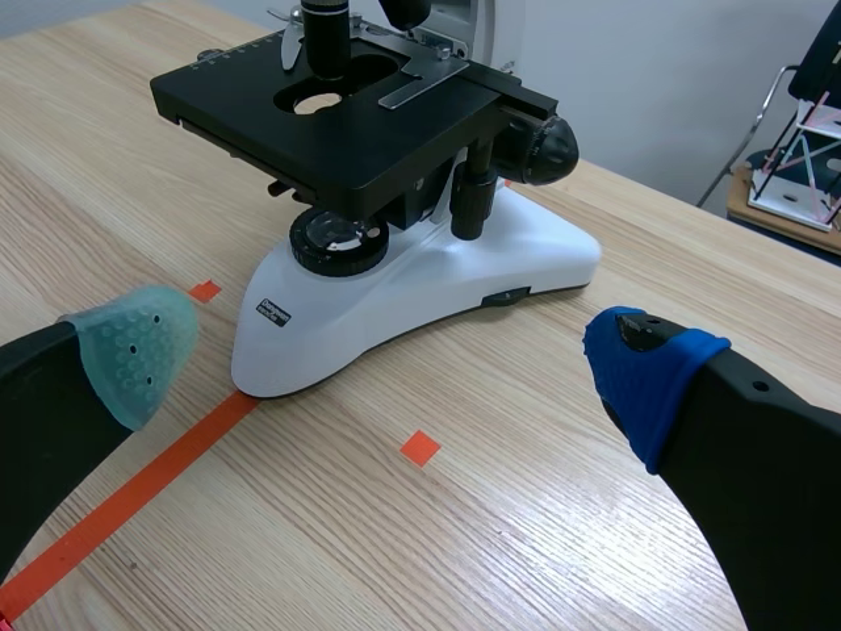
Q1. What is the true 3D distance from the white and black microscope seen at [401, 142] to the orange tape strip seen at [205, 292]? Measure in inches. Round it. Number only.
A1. 10

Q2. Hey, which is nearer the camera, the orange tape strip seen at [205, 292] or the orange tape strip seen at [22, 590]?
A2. orange tape strip seen at [22, 590]

